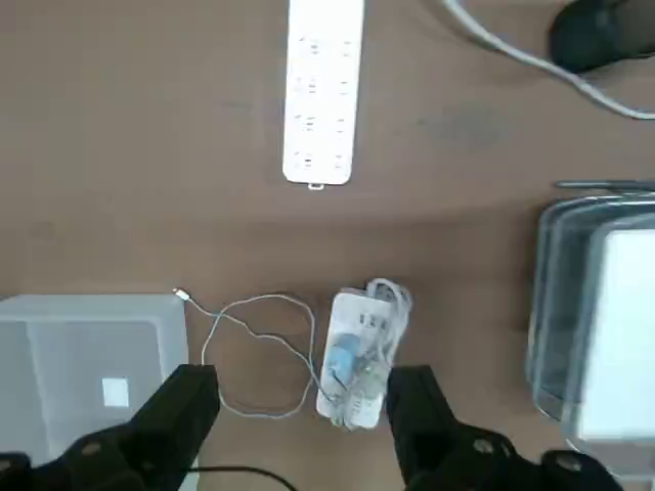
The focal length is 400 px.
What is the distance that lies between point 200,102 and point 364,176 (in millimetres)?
217

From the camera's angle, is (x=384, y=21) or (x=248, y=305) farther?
(x=248, y=305)

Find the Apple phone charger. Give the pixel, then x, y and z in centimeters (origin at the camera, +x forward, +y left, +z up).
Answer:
(275,295), at (52.8, 7.3, -6.0)

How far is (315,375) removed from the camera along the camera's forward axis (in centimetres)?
55.1

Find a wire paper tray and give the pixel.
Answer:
(573, 308)

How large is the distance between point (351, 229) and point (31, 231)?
1.355 feet

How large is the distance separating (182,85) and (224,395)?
417 millimetres

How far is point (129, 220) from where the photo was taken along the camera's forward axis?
504 millimetres

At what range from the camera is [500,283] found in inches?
20.95

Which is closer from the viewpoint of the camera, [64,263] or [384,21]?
[384,21]

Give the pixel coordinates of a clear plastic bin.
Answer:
(61, 308)

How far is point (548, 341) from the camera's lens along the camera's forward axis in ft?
1.513

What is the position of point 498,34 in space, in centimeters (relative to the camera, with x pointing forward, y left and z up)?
(45.9, -19.7, 25.3)

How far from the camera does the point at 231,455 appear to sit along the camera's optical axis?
0.591m

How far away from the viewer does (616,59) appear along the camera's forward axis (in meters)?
0.408

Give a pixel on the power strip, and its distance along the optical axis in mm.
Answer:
(324, 91), 452 mm

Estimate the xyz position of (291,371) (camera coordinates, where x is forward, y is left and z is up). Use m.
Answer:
(0.558, 0.056, -0.172)

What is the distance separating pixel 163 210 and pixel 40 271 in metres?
0.189

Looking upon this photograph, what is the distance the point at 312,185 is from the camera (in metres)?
0.496

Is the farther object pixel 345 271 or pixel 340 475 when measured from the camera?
pixel 340 475

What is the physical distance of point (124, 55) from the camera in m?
0.458
